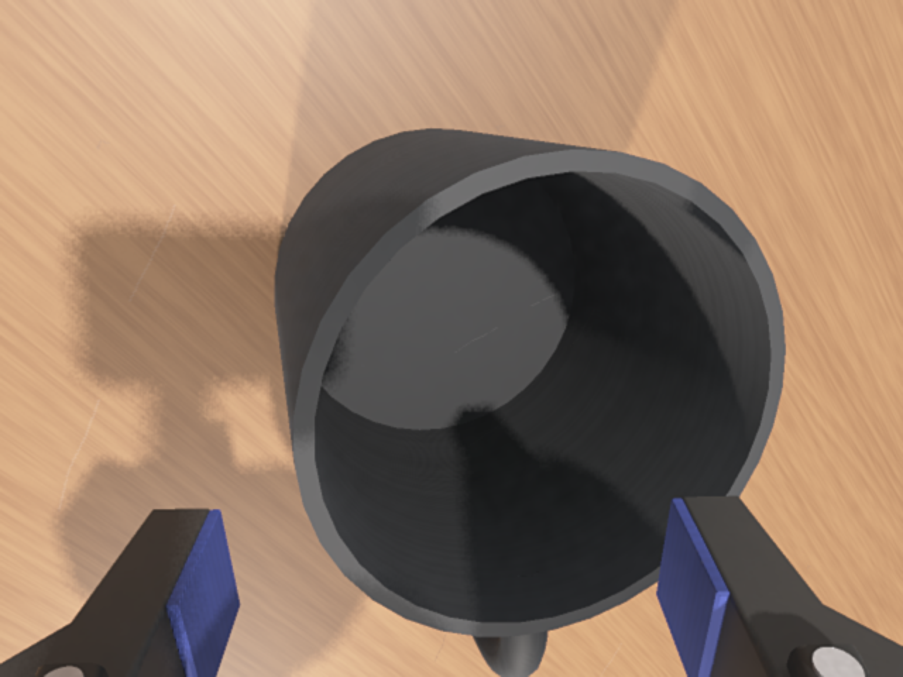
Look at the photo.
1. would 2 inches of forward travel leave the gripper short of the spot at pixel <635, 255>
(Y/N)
Y.
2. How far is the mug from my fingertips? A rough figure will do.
Around 4 inches.
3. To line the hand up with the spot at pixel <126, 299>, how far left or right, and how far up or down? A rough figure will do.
Left by 3 inches / up by 0 inches.
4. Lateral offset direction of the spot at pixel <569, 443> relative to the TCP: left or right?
Right.
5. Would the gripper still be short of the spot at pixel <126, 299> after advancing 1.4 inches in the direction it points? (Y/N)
Y.
